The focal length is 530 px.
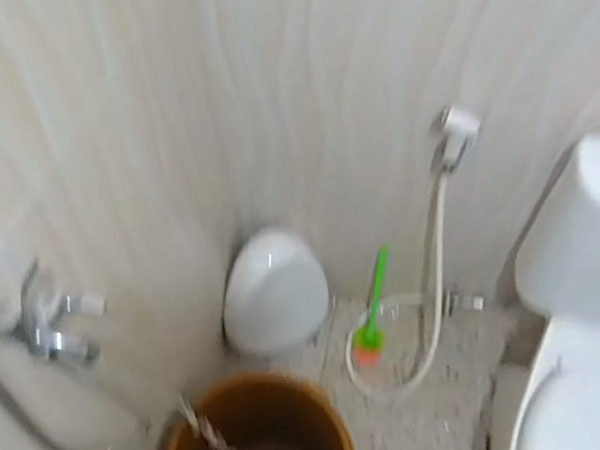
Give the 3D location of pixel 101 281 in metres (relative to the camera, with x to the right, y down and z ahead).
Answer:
(-0.255, 0.072, 0.679)

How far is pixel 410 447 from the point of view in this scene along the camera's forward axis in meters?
1.297

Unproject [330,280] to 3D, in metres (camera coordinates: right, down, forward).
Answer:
(0.079, 0.143, 1.369)

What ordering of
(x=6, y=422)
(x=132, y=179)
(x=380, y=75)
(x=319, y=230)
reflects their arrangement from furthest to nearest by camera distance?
1. (x=319, y=230)
2. (x=380, y=75)
3. (x=132, y=179)
4. (x=6, y=422)

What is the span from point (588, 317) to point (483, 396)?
413 mm

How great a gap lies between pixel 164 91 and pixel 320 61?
10.49 inches

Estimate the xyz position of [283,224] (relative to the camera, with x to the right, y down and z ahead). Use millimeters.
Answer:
(-39, -1, 1274)

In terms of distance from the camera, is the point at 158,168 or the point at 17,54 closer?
the point at 17,54

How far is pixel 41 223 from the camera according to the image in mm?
542

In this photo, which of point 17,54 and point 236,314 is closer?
point 17,54

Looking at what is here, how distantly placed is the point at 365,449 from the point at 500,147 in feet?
2.579

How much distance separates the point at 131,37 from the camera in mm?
654

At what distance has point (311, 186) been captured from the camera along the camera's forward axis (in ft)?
3.831

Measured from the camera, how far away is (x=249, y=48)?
2.916ft

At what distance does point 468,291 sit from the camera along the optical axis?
1330mm

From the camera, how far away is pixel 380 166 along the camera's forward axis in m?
1.078

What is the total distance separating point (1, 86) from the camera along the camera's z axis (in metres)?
0.464

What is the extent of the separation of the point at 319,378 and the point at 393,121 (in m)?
0.752

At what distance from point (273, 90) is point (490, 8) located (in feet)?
1.242

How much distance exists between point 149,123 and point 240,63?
0.816ft

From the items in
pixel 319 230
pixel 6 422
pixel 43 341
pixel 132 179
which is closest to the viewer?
pixel 43 341

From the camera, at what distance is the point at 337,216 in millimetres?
1236

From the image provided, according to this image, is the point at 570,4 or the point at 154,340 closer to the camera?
the point at 570,4
